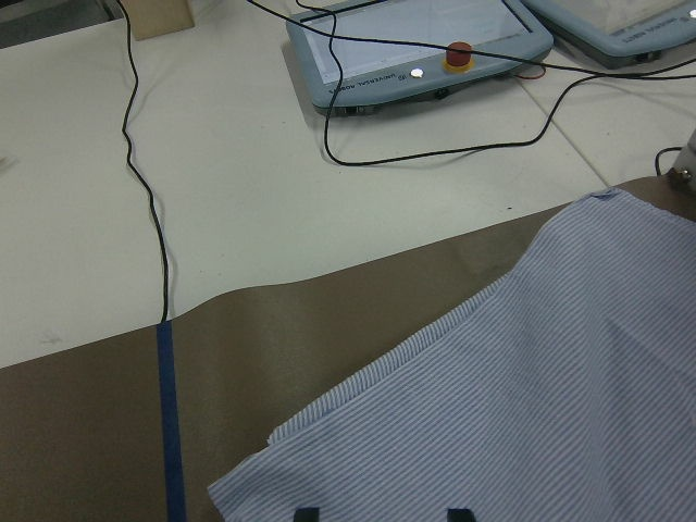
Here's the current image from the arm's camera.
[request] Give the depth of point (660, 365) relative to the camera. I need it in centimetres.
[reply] It's about 27.9 centimetres away.
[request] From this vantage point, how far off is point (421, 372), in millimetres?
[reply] I'd estimate 287 millimetres.
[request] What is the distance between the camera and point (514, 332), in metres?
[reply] It's 0.301 metres away.
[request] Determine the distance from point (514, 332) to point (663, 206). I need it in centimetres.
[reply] My estimate is 14.7 centimetres.
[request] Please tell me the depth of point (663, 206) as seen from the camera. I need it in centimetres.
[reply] About 34.3 centimetres.
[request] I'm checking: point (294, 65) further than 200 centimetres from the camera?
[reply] no
